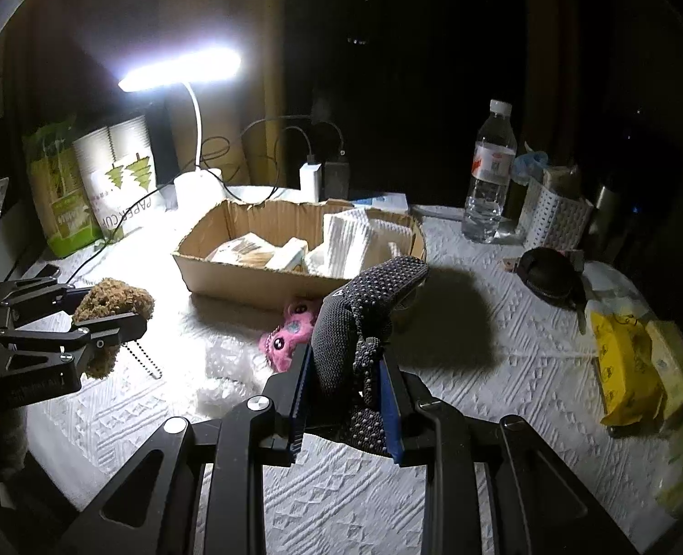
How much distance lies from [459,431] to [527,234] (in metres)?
0.463

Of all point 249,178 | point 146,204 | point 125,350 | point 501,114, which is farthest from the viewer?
point 249,178

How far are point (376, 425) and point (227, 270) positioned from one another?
215 mm

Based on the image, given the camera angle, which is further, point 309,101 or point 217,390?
point 309,101

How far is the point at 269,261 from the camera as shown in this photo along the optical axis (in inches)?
11.31

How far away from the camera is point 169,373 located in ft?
0.773

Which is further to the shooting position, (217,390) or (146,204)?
(146,204)

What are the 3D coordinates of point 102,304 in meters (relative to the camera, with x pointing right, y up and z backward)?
(-0.170, -0.019, -0.145)

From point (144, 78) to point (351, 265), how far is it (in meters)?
0.341

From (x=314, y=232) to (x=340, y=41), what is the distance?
0.394 metres

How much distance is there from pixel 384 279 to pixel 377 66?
1.649 feet

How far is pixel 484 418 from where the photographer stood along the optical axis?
200 mm

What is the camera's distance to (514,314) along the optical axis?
29.3 cm

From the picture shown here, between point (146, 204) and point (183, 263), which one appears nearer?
point (183, 263)

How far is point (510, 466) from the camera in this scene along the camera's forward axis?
0.154 ft

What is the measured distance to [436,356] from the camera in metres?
0.256

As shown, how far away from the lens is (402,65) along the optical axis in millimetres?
410

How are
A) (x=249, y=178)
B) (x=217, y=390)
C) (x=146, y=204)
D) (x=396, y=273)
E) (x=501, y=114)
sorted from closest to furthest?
(x=396, y=273) < (x=217, y=390) < (x=501, y=114) < (x=146, y=204) < (x=249, y=178)

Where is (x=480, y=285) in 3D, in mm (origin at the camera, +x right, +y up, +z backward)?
(180, -11, -334)

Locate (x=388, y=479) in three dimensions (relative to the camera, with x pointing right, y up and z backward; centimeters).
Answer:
(3.5, -15.0, -16.7)

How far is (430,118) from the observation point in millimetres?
455

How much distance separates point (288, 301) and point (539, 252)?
333 mm

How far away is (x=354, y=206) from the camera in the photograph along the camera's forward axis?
0.337m
